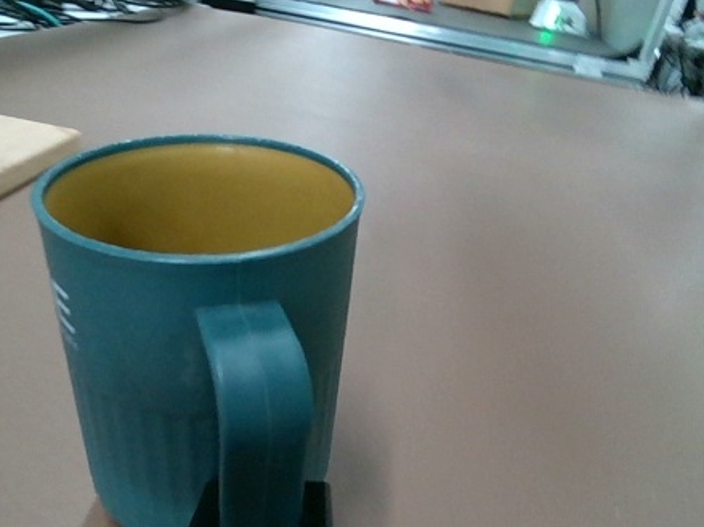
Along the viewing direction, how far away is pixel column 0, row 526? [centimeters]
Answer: Around 17.5 cm
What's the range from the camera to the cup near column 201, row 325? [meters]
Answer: Around 0.120 m
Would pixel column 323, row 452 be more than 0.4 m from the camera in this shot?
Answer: No
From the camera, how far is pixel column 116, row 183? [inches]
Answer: Around 6.4 in
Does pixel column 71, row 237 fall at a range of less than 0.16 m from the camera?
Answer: Yes
